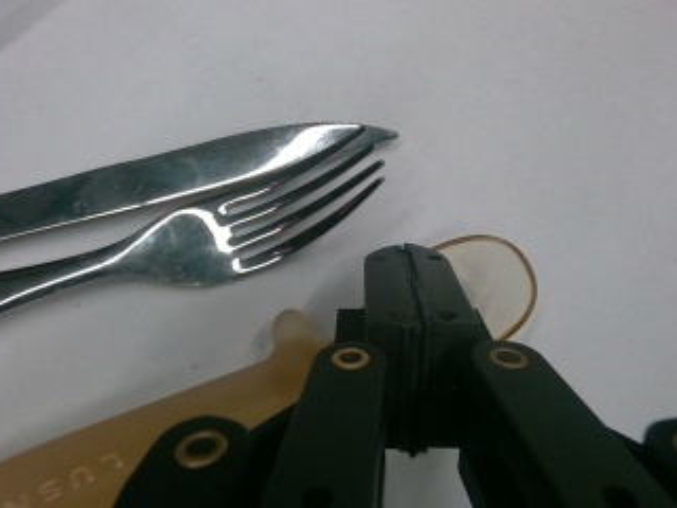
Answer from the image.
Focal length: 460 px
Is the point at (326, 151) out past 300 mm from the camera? No
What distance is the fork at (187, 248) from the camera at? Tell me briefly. The fork at (187, 248) sits 117 mm from the camera.
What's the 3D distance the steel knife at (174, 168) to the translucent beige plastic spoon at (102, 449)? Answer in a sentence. The segment joining the steel knife at (174, 168) and the translucent beige plastic spoon at (102, 449) has a length of 69 mm.
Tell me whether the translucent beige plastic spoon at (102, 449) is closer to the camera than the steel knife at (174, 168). Yes
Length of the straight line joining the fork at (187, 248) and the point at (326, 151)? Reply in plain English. Straight-line distance, the fork at (187, 248) to the point at (326, 151): 46 mm.
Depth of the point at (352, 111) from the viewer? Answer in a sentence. Looking through the camera, the point at (352, 111) is about 136 mm away.
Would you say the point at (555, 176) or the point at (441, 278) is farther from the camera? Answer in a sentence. Seen from the camera, of the point at (555, 176) and the point at (441, 278) the further one is the point at (555, 176).
